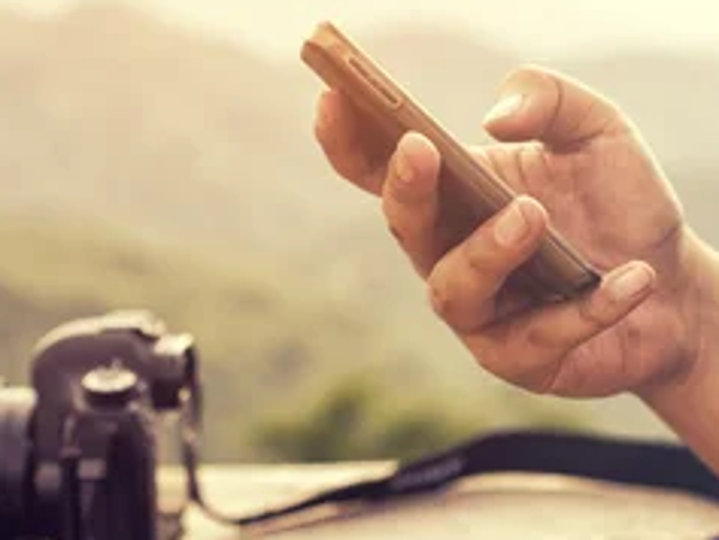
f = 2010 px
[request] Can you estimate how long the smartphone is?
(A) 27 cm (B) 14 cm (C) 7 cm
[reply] B
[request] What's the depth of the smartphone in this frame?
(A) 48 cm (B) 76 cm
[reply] B
